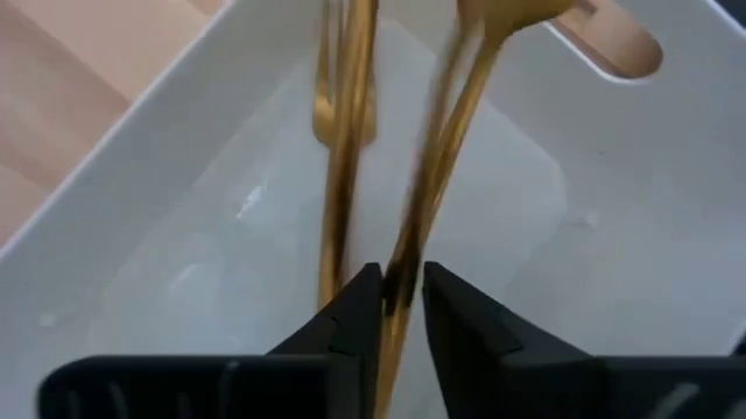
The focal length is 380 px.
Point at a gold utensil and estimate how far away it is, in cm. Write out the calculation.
Pixel: (345, 111)
Edges: (342, 277), (345, 29)
Apparent size = √((345 - 342)² + (277 - 29)²) = 248 px
True size ≈ 9.8 cm
Depth = focal length · true size / apparent size = 380 · 9.8 / 248 = 15.0 cm
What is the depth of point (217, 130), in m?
0.148
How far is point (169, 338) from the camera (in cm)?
14.5
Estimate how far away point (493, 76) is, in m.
0.157
